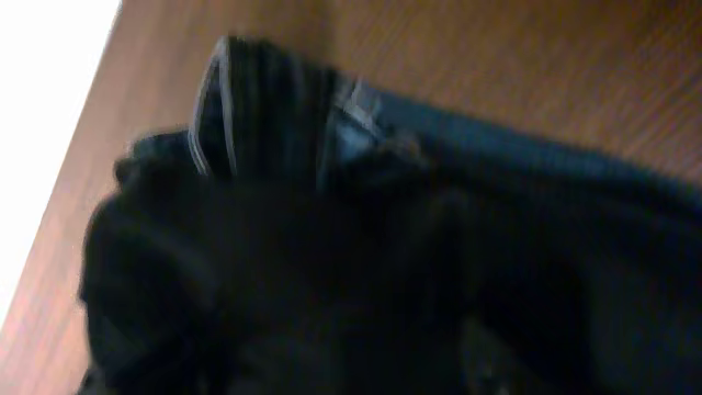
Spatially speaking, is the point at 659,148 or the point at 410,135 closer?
the point at 659,148

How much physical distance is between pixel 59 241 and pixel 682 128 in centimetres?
50.0

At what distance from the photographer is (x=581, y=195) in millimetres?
147

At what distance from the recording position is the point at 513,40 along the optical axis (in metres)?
0.159

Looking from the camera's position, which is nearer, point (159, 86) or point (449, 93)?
point (449, 93)

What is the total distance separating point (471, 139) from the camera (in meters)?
0.169

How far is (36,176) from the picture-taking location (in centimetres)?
36.0

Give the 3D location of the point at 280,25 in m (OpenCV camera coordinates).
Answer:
(-0.043, -0.107, 0.223)

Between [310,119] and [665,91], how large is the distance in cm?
15.6

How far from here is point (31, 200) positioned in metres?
0.373

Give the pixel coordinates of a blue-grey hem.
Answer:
[275, 104]

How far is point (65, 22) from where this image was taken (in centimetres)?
28.9

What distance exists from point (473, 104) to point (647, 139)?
69 millimetres

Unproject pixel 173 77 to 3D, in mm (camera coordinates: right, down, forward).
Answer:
(-136, -93, 277)

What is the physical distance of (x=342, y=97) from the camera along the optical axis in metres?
0.199

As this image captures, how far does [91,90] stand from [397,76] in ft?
1.021

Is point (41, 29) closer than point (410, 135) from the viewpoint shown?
No

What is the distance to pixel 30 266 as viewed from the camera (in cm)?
41.2
